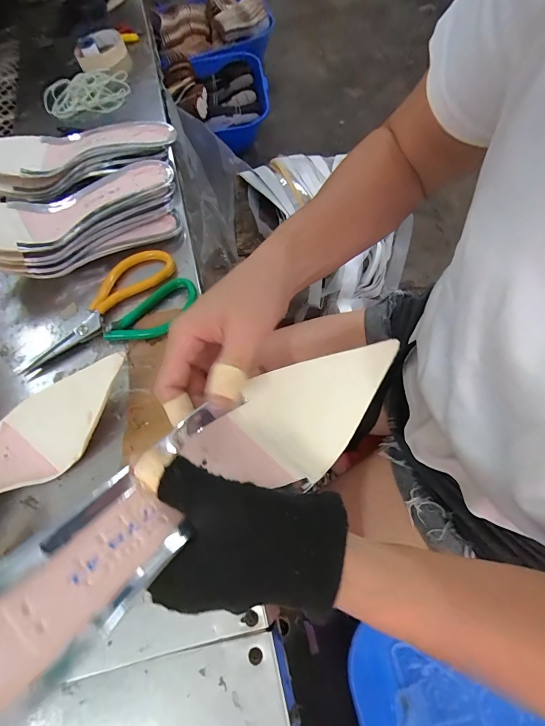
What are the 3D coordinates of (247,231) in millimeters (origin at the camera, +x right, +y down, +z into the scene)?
(-53, -280, 740)

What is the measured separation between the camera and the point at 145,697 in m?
0.252

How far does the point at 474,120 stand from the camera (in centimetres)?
22.4

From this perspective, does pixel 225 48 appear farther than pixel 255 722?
Yes

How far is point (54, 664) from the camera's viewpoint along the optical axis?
0.455ft

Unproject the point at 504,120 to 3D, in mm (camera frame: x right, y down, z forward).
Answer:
(137, -144, 207)

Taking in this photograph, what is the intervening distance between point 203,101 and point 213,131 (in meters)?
0.194

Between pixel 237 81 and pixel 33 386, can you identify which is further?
pixel 237 81

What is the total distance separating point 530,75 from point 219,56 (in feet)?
6.053

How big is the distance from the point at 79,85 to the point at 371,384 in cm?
64.9

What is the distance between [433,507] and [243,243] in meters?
0.590

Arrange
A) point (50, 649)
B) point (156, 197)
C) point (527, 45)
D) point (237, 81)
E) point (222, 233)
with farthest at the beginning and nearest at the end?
point (237, 81) → point (222, 233) → point (156, 197) → point (527, 45) → point (50, 649)

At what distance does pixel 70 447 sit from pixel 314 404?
23.0cm

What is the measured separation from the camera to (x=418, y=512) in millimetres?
381

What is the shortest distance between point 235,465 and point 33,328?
30.8cm

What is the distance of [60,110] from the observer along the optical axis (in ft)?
1.758

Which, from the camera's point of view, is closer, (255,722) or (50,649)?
(50,649)

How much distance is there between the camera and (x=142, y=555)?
165 millimetres

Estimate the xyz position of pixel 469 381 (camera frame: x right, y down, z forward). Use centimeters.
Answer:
(13.9, 1.3, 24.6)

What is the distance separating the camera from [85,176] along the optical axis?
447 mm

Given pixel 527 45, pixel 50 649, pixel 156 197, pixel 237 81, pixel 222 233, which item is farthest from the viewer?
pixel 237 81

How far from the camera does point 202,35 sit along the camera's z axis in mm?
1550

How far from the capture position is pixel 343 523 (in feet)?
0.591
